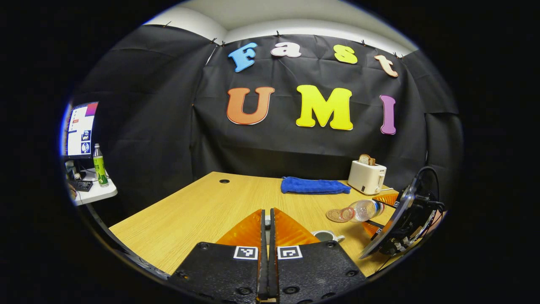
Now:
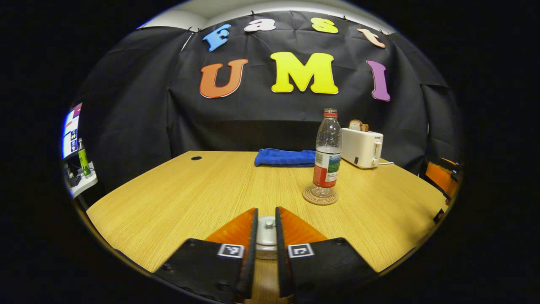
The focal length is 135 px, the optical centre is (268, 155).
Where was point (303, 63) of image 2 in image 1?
[326, 98]
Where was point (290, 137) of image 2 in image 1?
[308, 167]
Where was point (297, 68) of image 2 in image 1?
[319, 103]
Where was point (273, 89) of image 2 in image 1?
[297, 123]
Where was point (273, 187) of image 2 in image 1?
[303, 212]
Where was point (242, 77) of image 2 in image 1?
[269, 106]
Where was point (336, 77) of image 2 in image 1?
[352, 114]
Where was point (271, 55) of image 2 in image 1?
[297, 88]
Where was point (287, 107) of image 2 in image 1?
[308, 140]
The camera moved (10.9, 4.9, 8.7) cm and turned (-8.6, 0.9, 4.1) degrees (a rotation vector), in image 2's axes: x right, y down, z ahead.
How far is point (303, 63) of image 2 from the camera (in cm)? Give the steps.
Match in image 1: (326, 98)
Lens distortion: too large to triangulate
Estimated depth: about 52.8 cm
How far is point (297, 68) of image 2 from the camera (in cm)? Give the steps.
Match in image 1: (319, 103)
Lens distortion: too large to triangulate
Estimated depth: about 54.2 cm
